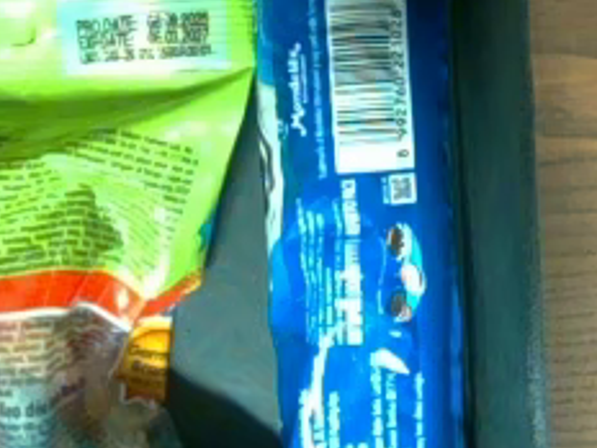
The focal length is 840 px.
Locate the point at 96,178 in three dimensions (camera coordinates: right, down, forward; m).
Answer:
(-0.044, -0.010, 0.179)

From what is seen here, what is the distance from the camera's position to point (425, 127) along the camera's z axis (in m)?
0.17

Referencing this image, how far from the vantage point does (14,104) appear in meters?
0.19

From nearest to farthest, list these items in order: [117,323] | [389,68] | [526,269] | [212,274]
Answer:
[526,269]
[389,68]
[117,323]
[212,274]

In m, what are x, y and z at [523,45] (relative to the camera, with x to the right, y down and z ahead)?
(0.035, -0.028, 0.133)

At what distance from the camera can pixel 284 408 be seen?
186 mm

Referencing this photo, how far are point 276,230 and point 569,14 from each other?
0.312 feet

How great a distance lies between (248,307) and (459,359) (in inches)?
2.43

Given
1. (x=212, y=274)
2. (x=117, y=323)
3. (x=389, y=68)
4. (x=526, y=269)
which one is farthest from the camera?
(x=212, y=274)

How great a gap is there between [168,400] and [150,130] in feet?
0.26

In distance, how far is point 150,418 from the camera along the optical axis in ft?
0.67

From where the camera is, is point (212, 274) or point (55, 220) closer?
point (55, 220)

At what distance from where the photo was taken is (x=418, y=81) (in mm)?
171

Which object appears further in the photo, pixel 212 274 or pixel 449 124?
pixel 212 274

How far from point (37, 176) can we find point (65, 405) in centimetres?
5.0

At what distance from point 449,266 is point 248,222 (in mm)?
60

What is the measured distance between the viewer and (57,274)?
0.576 feet

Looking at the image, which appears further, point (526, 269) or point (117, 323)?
point (117, 323)

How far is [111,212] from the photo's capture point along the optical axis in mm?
181

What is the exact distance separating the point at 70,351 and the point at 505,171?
99 mm

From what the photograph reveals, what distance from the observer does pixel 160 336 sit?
0.22 meters

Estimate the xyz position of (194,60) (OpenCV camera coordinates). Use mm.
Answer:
(-23, -36, 182)

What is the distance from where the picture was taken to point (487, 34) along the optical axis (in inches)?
6.01
